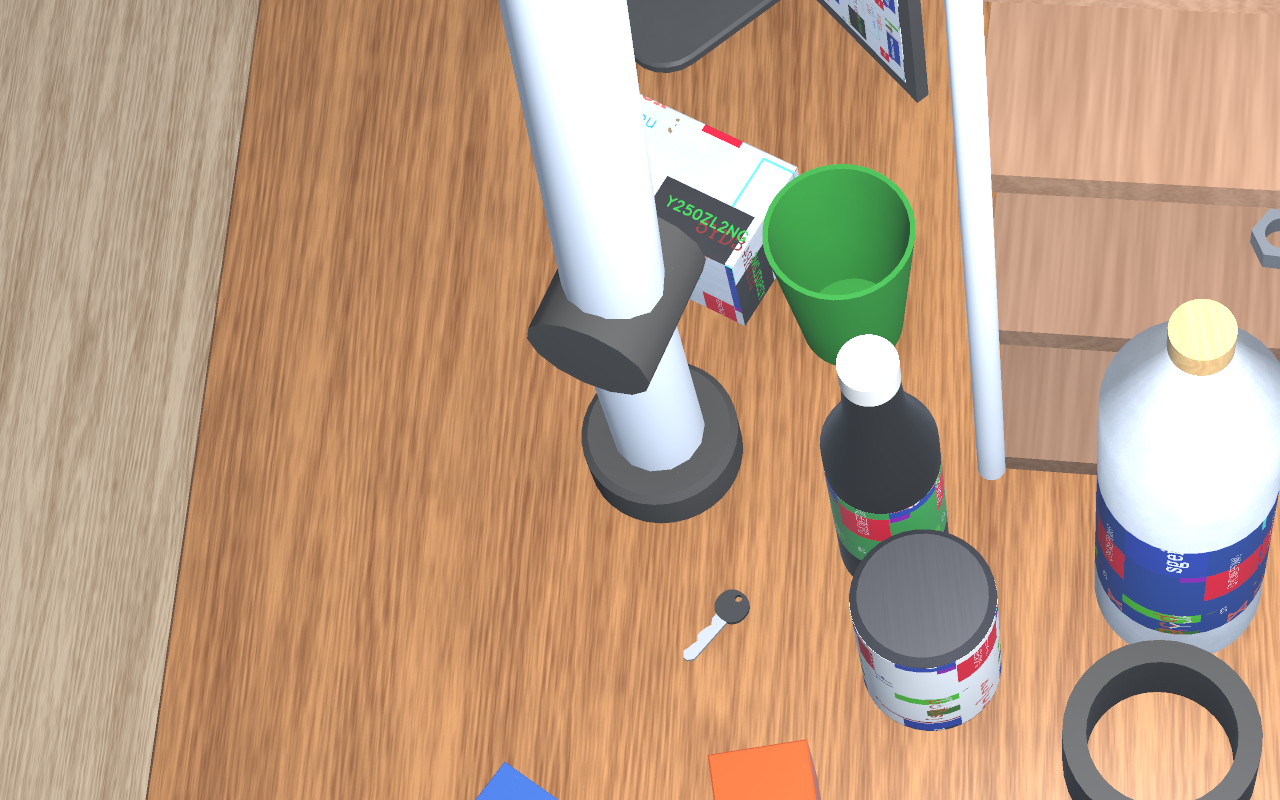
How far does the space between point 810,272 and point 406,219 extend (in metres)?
0.250

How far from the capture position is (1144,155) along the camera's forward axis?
125.2cm

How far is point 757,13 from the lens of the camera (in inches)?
66.74

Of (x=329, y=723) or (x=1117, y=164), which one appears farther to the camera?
(x=329, y=723)

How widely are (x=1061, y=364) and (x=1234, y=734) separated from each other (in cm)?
23.1

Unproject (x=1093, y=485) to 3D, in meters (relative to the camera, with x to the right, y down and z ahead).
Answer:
(0.247, 0.047, 1.548)

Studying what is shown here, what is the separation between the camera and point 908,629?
1412 mm

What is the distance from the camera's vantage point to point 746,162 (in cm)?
157.6

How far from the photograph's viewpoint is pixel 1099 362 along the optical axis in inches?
61.41

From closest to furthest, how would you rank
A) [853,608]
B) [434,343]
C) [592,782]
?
1. [853,608]
2. [592,782]
3. [434,343]

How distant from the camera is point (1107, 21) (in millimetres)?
1282

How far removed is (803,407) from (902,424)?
8.23 inches

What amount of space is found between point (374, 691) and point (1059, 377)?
0.413 m

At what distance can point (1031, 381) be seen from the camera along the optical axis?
1561 millimetres

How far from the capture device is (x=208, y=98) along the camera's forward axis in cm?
270.3

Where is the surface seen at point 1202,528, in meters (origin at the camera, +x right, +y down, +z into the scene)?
(0.264, 0.060, 1.332)

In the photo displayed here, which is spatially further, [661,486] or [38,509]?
[38,509]
